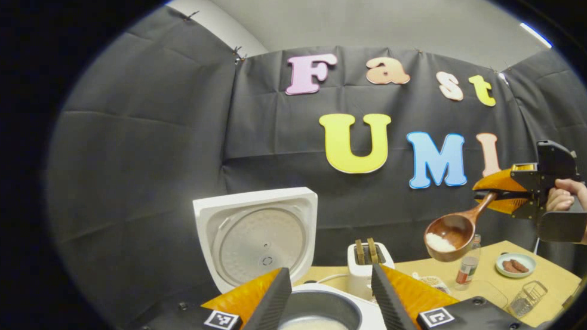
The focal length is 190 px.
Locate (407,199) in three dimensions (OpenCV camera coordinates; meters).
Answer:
(0.572, 0.189, 0.820)

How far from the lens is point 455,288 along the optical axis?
335mm

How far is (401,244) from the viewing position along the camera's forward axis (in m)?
0.797

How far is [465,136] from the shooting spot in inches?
29.30

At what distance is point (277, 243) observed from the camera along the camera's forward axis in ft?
1.223

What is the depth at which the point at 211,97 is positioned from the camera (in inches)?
37.26

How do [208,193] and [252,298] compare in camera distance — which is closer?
[252,298]

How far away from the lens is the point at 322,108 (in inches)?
38.15

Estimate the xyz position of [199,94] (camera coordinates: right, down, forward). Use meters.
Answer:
(-0.517, -0.435, 0.867)

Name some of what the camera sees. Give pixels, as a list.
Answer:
- booth wall (141, 148)

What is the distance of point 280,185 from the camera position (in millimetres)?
947

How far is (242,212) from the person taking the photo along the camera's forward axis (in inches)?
12.21

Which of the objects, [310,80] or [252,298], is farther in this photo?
[310,80]

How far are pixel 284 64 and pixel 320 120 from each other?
0.530m

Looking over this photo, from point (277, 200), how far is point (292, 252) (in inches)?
6.64

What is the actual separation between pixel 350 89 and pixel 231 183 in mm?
861

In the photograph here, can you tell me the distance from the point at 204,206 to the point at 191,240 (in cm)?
64.8
